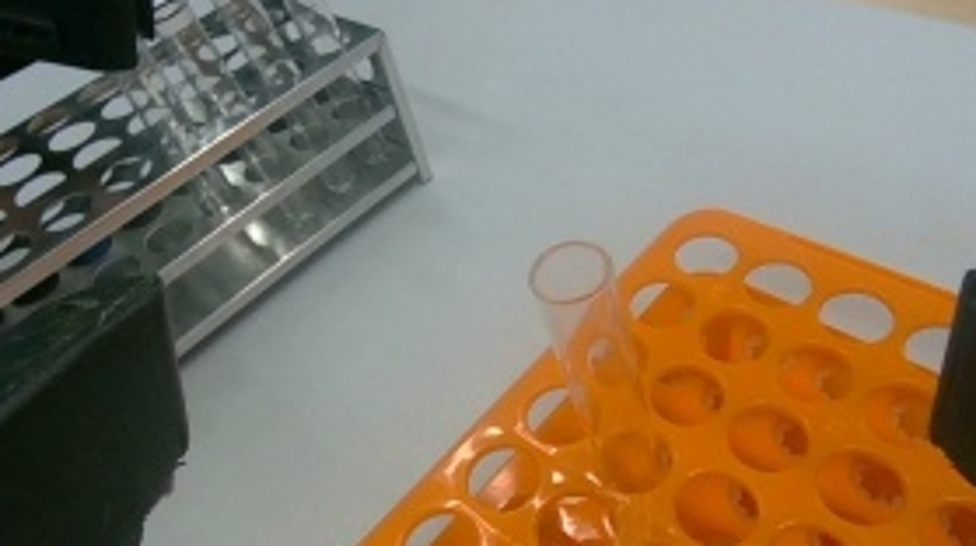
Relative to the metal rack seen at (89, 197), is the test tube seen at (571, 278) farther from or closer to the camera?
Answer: closer
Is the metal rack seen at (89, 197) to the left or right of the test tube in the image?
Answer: left
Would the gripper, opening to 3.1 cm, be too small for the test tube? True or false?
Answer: false
